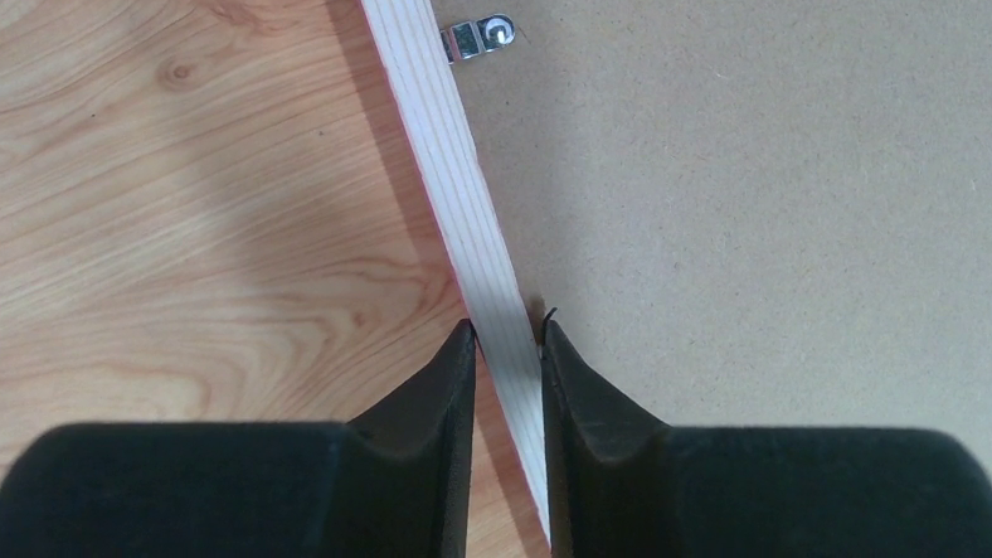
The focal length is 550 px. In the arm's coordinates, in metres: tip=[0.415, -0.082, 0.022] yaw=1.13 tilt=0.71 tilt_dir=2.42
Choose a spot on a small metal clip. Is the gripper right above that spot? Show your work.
Small metal clip: at (472, 38)
Going straight down, the gripper lands at: (512, 329)
Gap right in the image ≈ -0.012 m
Gap up in the image ≈ 0.074 m
Image right, in the arm's axes = (cos(yaw), sin(yaw)) = (cos(1.13), sin(1.13)) = (0.427, 0.904)
Image up, in the arm's axes = (-sin(yaw), cos(yaw)) = (-0.904, 0.427)
Move = gap right · image right + gap up · image up = -0.012 · (0.427, 0.904) + 0.074 · (-0.904, 0.427) = (-0.072, 0.021) m
Target = tip + move = (0.415, -0.082) + (-0.072, 0.021) = (0.343, -0.061) m
Distance to move = √((-0.072)² + 0.021²) = 0.075 m
Lined up (within 0.02 m)? 0.075 ≥ 0.02, so no
